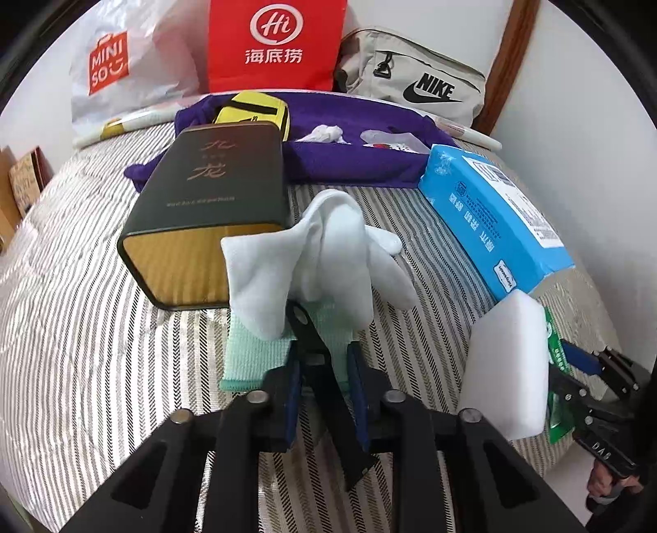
How far is the white sponge block located at 509,361 from where the picture was taken, in centimeters?
Answer:
9.7 cm
how much behind the mint-green knitted glove located at 246,353 is the grey pouch located at 415,82
I need it in centimeters.
Answer:
22.7 cm
So how far is the purple cloth located at 349,160 from the dark tin box located at 214,185, in centimeters?
Answer:
13.8 cm
The dark tin box located at 214,185 is how far from the camera, in centimeters?
Answer:
10.0 cm
How far back from the lens is the black watch strap located at 349,443, in centimeters?
Answer:
9.2 cm
Measure how much further back the purple cloth located at 349,160 is relative to the point at 239,356. I need it in centimeters.
Answer:
8.9 cm
